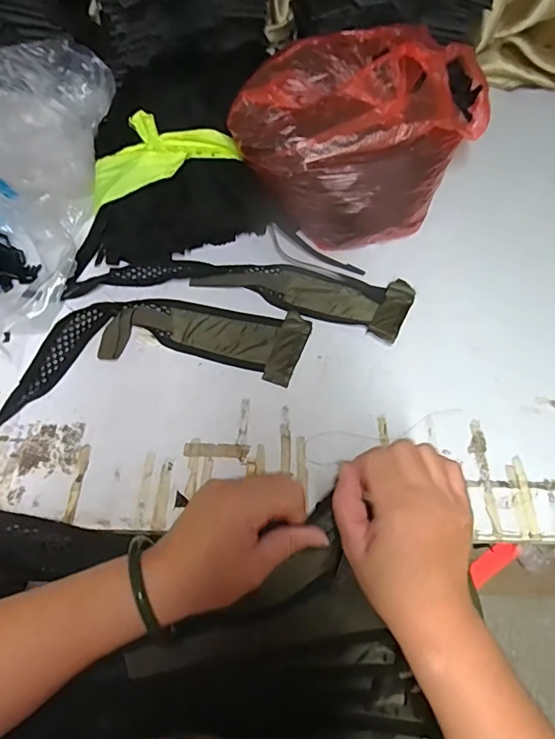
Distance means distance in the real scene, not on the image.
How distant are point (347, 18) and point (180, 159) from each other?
33.3cm

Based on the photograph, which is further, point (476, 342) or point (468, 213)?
point (468, 213)

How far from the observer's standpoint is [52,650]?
0.977 feet

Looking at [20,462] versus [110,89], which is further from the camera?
[110,89]

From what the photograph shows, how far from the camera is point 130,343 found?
585 mm

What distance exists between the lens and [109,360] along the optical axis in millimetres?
575

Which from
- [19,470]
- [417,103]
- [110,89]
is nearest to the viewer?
[19,470]

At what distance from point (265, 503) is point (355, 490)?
6.3 cm

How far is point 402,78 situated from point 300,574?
0.58m

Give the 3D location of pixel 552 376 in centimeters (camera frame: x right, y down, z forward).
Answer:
(31.5, 0.8, 57.1)

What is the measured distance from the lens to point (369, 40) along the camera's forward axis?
62.2cm

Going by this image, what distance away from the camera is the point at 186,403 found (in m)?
0.56

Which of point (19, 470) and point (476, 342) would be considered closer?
point (19, 470)

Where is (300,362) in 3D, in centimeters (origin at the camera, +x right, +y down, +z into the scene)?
(2.6, -0.8, 57.8)

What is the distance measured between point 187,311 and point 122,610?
0.37 m

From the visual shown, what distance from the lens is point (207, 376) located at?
571 mm

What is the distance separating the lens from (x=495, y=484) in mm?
512

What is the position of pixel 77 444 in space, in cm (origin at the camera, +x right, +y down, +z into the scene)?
(-21.2, 7.9, 52.9)

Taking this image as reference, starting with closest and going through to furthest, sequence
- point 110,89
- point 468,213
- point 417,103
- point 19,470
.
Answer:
point 19,470 → point 417,103 → point 468,213 → point 110,89

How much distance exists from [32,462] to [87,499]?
7.4 cm

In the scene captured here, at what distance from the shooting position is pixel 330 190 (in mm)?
598

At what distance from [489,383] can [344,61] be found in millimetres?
426

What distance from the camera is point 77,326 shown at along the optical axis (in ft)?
1.92
